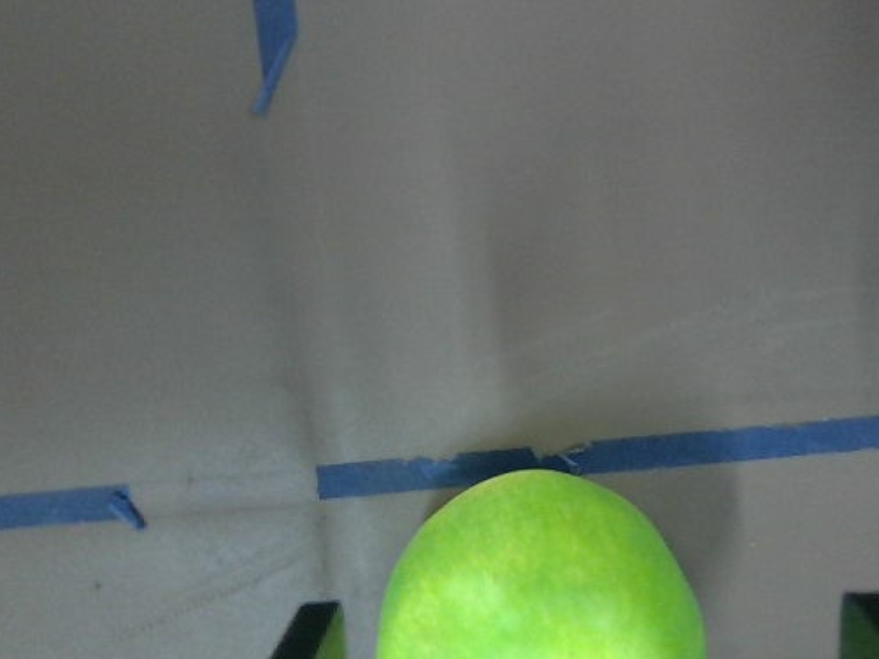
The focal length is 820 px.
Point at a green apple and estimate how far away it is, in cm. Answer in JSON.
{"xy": [541, 621], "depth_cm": 16.8}
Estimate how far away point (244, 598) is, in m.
0.229
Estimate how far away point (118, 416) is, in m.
0.217
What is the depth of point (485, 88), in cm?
20.3
